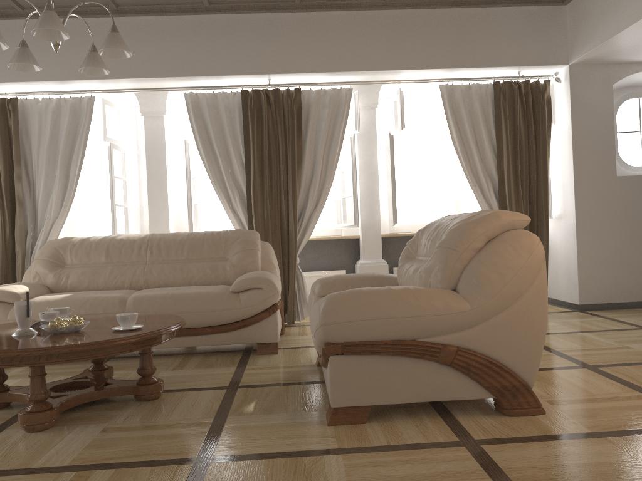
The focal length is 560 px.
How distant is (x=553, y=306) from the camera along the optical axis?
219 inches

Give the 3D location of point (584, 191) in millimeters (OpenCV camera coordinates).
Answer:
(2461, -459, 5190)

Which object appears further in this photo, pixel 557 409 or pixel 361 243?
pixel 361 243

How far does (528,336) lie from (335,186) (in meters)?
3.86

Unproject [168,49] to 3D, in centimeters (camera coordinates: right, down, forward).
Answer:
(-137, -172, 500)

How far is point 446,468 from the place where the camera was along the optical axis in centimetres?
189

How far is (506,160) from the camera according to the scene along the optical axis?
5207mm

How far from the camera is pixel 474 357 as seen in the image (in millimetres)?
2355

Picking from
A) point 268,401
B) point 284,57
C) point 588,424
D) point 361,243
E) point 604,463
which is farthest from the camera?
point 361,243

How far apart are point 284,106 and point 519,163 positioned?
2.27 metres

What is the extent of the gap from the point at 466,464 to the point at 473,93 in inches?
164

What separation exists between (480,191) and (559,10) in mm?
1816

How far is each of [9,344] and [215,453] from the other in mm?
1088

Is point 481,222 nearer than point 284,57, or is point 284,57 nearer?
point 481,222

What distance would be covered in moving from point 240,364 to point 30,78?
3322mm

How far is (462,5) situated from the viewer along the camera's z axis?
5077mm

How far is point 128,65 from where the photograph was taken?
4.98 metres

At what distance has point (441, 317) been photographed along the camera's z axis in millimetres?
2351

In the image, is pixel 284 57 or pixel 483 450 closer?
pixel 483 450

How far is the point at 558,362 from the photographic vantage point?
3.28 m

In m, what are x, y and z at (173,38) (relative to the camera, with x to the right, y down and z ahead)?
(-1.33, -1.82, 5.00)

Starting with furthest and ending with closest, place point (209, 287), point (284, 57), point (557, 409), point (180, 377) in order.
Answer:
point (284, 57) → point (209, 287) → point (180, 377) → point (557, 409)

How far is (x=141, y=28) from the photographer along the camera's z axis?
16.4 ft
